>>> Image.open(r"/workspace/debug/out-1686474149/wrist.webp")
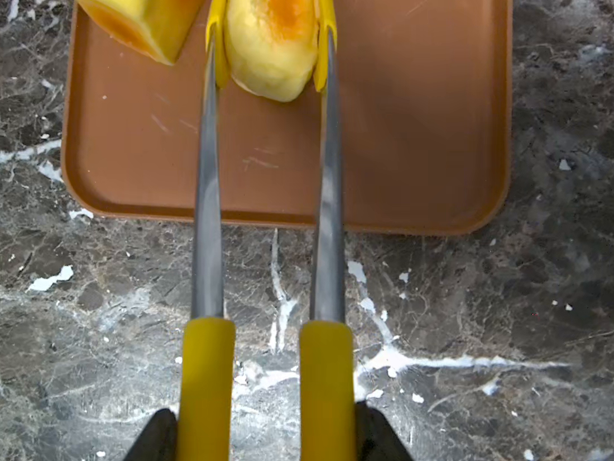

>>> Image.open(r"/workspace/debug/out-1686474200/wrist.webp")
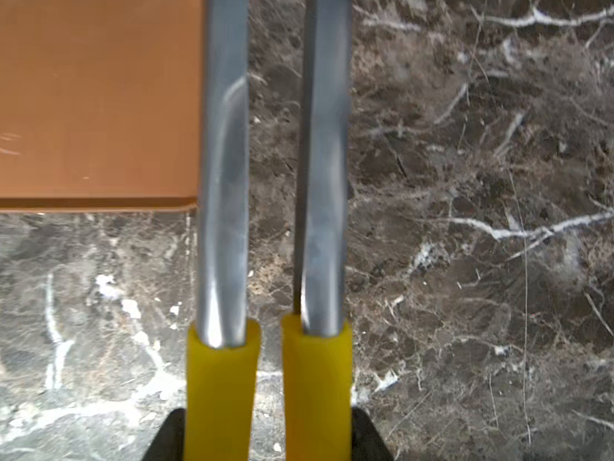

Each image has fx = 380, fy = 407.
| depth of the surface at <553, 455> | 33.3 centimetres |
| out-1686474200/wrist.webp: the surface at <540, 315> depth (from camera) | 33.0 centimetres |
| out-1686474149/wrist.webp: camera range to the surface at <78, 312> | 22.6 centimetres |
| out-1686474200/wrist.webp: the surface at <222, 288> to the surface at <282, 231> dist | 20.1 centimetres |
